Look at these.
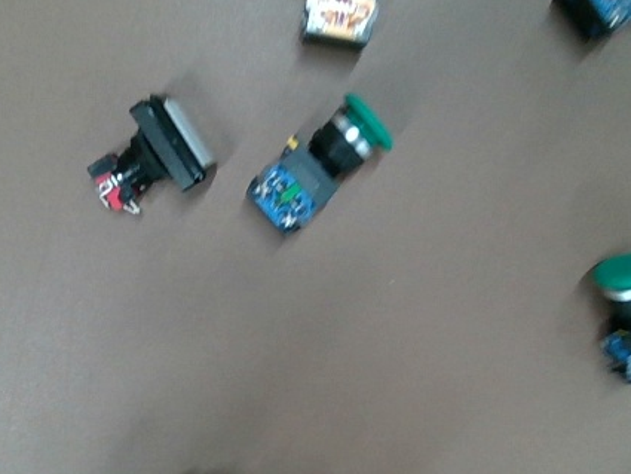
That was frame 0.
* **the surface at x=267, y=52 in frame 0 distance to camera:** 32 cm
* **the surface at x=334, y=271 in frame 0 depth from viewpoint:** 35 cm
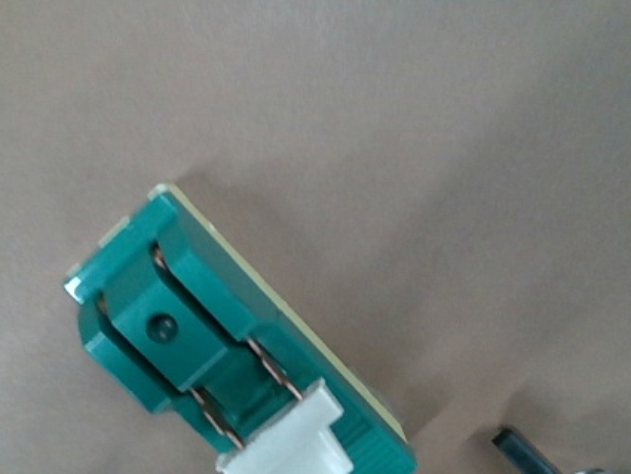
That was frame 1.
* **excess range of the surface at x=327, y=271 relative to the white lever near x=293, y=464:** 4 cm
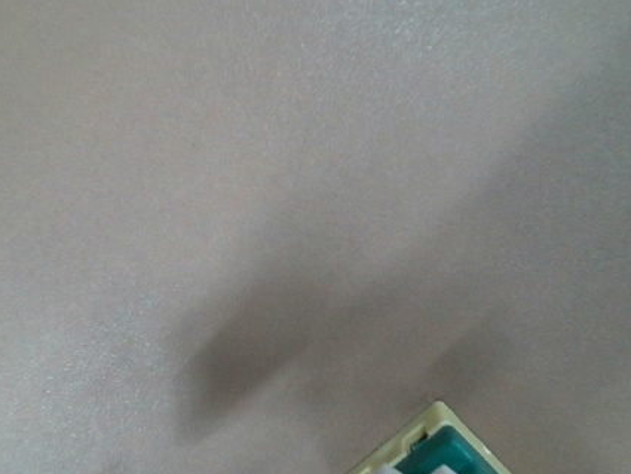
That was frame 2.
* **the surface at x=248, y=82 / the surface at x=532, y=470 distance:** 14 cm
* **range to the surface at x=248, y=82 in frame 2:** 17 cm
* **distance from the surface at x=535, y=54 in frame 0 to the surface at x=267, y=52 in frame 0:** 15 cm
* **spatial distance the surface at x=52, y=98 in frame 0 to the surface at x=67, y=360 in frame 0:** 15 cm
